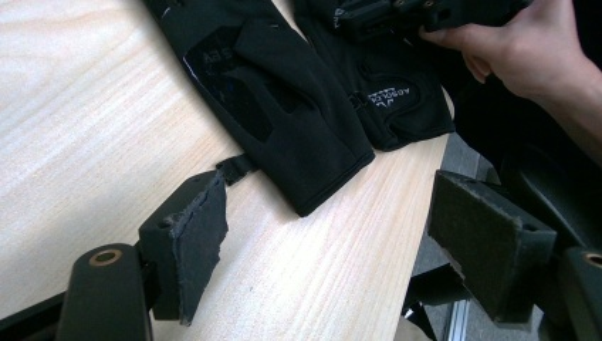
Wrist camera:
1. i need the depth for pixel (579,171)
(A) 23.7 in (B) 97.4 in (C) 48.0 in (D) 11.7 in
D
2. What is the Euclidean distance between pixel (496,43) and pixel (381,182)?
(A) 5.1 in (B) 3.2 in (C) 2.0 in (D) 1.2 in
A
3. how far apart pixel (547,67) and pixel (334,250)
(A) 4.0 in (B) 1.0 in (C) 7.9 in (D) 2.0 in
C
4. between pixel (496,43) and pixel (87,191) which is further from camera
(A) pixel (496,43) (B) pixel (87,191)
A
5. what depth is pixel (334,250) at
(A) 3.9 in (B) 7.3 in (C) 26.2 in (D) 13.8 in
B
